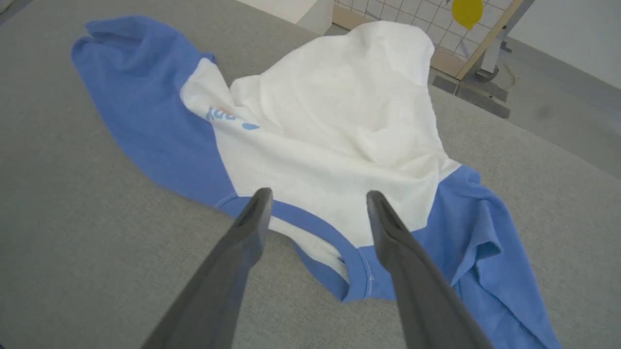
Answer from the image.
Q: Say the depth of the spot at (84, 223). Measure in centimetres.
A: About 22.7 cm.
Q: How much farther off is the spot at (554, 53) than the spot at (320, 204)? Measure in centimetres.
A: Estimated 48.2 cm.
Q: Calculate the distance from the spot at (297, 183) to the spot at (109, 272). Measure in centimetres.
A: Straight line: 19.1 cm.
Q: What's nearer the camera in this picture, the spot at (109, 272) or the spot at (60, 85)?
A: Pretty sure it's the spot at (109, 272).
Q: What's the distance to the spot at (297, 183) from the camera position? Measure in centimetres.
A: Somewhere near 22.5 cm.
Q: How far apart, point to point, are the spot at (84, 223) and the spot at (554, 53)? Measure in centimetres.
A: About 117.5 cm, straight-line.
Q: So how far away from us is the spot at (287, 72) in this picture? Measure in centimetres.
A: The depth is 26.2 cm.
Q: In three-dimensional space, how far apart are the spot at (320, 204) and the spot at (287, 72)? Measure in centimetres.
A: It comes to 14.8 cm.
